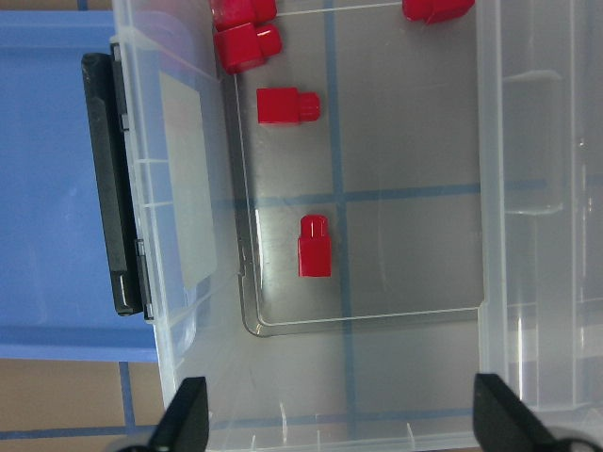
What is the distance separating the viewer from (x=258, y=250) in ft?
1.47

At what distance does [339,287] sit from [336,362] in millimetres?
80

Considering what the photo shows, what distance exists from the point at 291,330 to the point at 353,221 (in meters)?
0.13

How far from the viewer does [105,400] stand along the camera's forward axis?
0.47 metres

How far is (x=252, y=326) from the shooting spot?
1.498 feet

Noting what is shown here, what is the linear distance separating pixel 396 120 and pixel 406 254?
13.5 cm

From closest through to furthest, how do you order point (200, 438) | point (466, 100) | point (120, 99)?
1. point (200, 438)
2. point (120, 99)
3. point (466, 100)

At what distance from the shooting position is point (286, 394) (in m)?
0.47

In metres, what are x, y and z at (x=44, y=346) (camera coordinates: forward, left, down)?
(0.453, 0.269, 0.123)

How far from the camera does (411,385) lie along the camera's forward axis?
18.20 inches

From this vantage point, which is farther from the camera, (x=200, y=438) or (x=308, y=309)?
(x=308, y=309)

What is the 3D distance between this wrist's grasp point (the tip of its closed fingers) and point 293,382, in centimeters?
32.2

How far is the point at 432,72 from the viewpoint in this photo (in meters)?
0.42

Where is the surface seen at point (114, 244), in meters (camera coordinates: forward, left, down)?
(0.302, 0.131, 0.011)

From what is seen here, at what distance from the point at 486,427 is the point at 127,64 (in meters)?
0.26

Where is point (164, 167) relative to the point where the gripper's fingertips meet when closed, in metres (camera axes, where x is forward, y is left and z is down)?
(0.128, 0.105, -0.097)

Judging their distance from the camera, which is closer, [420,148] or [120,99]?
[120,99]

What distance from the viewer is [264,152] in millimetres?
436

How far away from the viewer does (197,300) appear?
1.095 ft

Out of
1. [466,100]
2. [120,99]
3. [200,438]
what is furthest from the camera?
[466,100]

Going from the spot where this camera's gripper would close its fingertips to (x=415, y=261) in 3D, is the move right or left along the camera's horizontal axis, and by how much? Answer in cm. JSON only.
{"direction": "right", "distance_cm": 10.1}

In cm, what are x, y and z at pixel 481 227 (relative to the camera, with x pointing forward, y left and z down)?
(44.1, -18.0, 0.0)

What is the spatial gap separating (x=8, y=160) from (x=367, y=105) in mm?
368

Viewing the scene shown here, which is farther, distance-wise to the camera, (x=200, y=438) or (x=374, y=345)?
(x=374, y=345)

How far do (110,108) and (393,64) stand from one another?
0.27 m

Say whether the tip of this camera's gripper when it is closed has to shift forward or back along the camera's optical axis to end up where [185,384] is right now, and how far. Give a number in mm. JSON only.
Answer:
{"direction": "back", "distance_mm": 22}

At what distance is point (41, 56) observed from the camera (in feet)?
1.42
